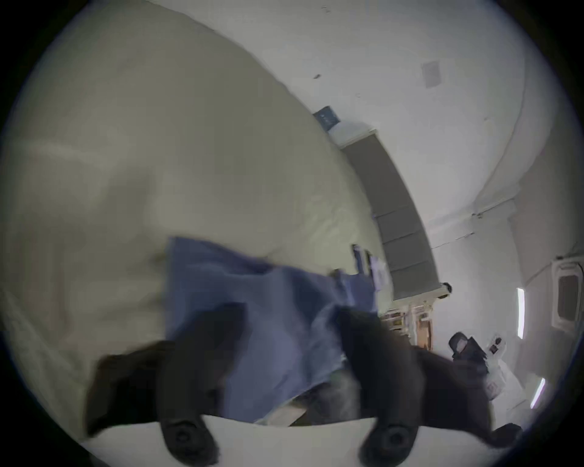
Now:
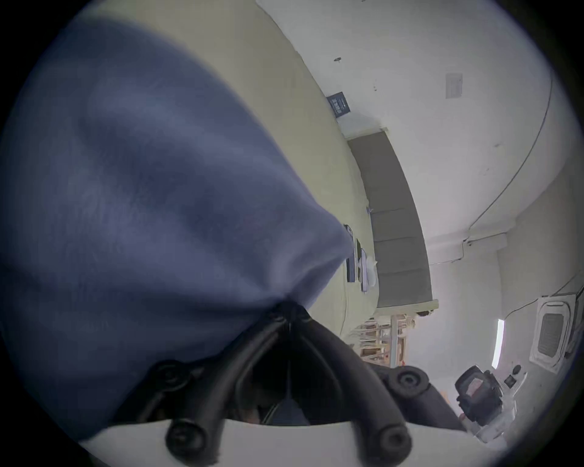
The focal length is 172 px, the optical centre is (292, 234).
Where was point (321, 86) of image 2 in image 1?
[307, 105]
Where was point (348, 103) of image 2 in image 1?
[336, 114]
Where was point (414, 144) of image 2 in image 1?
[405, 137]
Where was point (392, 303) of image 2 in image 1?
[406, 295]
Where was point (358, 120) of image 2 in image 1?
[348, 127]
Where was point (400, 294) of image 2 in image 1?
[411, 286]
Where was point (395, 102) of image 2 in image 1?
[380, 103]
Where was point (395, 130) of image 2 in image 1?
[384, 130]
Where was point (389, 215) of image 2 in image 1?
[392, 216]
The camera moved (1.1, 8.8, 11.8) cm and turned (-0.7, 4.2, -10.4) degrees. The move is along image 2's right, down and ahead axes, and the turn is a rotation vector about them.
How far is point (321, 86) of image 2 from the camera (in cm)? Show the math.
Match in image 1: (307, 105)
Lens distortion: too large to triangulate
Depth ~ 78.1 cm
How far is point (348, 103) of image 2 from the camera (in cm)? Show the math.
Match in image 1: (336, 114)
Lens distortion: too large to triangulate
Depth ~ 88.5 cm
